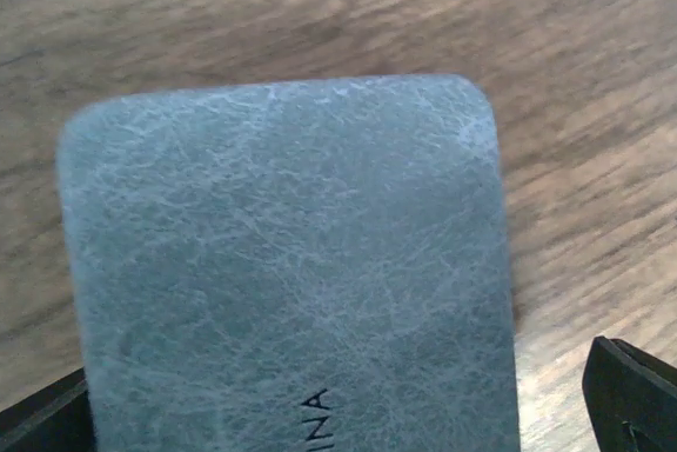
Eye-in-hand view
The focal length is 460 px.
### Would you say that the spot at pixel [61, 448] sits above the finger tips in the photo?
no

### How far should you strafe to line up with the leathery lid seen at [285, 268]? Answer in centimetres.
1.3 cm left

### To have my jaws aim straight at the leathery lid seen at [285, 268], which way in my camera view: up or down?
up

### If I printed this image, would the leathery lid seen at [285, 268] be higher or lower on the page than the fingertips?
higher

